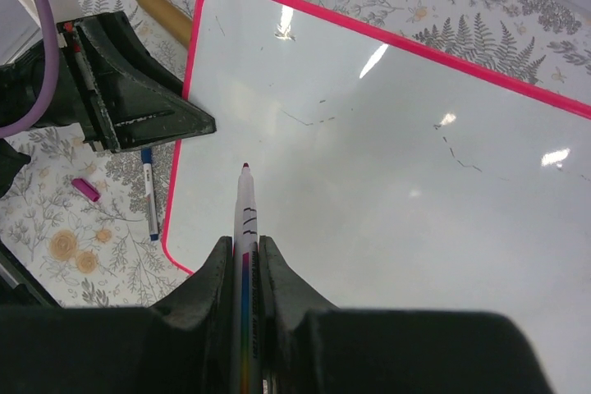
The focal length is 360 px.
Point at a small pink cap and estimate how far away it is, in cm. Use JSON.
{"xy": [85, 189], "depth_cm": 46.4}
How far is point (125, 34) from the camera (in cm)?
29.0
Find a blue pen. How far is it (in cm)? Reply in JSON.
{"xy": [148, 194], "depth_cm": 45.0}
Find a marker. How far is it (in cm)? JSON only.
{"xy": [245, 222], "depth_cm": 15.3}
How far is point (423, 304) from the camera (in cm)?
29.3
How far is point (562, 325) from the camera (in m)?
0.250
